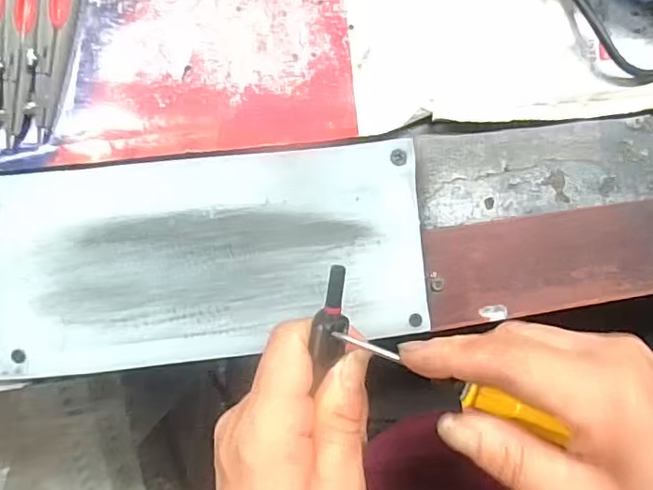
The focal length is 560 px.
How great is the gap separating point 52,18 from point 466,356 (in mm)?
236

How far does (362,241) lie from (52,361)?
149mm

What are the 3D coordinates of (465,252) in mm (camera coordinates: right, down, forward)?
(71, 3, 275)

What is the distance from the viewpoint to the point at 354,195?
26.9cm

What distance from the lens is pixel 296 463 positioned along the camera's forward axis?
0.735 ft

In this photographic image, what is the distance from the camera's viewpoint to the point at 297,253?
27.3 centimetres

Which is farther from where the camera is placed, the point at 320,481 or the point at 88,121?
the point at 88,121

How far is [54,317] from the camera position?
281 millimetres

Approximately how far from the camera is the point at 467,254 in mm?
275

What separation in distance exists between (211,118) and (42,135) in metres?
0.075

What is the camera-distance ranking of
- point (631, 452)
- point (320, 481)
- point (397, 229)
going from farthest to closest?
point (397, 229), point (320, 481), point (631, 452)

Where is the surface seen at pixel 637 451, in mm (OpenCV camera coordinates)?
(101, 67, 172)

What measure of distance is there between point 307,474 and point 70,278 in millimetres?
141

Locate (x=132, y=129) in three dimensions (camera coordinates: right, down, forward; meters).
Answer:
(-0.088, -0.055, 0.280)

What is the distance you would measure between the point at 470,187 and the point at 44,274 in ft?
0.659

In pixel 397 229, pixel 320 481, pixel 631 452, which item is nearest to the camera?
pixel 631 452

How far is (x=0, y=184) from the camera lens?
0.280m

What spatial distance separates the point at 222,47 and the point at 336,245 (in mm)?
109

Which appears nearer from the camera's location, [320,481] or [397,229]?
[320,481]

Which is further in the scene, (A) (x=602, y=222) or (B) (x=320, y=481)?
(A) (x=602, y=222)

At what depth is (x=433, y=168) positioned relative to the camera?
0.273 m

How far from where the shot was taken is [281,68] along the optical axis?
27.5 cm

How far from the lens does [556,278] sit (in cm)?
27.3
